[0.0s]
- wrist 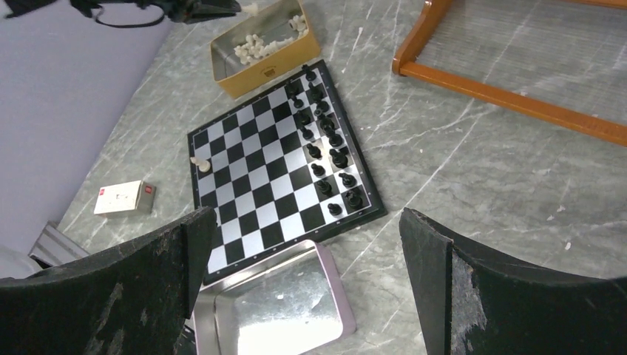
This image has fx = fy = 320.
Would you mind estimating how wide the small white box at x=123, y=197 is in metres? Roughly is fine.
0.06 meters

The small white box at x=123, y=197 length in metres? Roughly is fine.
0.12 meters

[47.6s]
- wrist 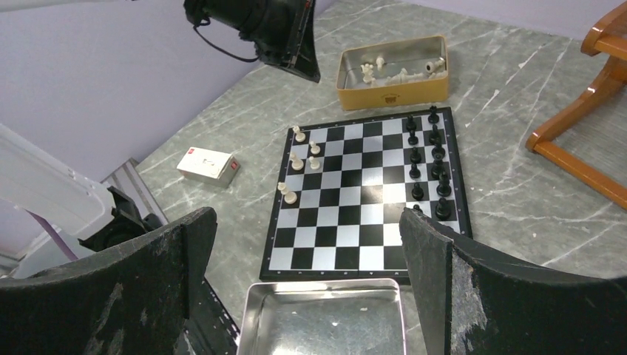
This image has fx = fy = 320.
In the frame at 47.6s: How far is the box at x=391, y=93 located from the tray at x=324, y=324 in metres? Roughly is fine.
0.38 meters

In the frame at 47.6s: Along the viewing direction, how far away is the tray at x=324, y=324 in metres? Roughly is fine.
0.40 meters

